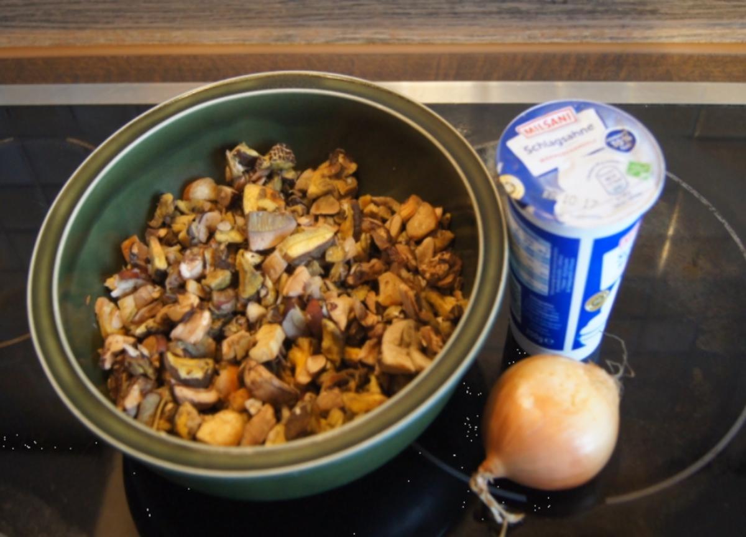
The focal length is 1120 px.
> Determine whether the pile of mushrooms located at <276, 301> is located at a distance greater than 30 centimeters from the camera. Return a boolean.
true
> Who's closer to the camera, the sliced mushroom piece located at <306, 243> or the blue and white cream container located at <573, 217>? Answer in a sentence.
Looking at the sliced mushroom piece located at <306, 243> and the blue and white cream container located at <573, 217>, the camera sits closer to the blue and white cream container.
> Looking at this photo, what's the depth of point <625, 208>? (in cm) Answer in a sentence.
Point <625, 208> appears at a camera distance of 47.5 centimeters.
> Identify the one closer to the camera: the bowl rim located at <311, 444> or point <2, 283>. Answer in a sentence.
The bowl rim located at <311, 444> and point <2, 283> differ in depth, and the closer of them is the bowl rim located at <311, 444>.
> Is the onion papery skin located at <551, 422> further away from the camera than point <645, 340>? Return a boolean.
false
